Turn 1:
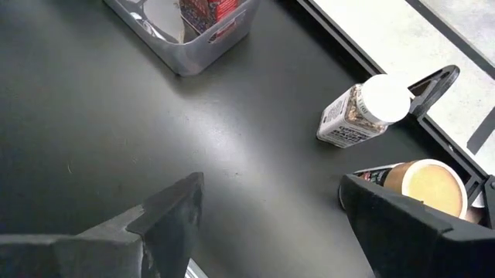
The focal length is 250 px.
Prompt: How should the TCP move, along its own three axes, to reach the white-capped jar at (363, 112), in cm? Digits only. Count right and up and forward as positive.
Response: [9.1, 0.2, 12.2]

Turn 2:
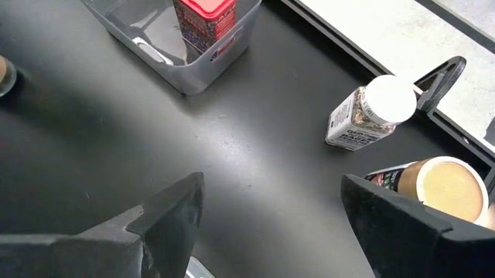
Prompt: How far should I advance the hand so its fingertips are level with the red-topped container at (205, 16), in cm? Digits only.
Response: 19.5

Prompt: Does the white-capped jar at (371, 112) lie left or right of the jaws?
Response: right

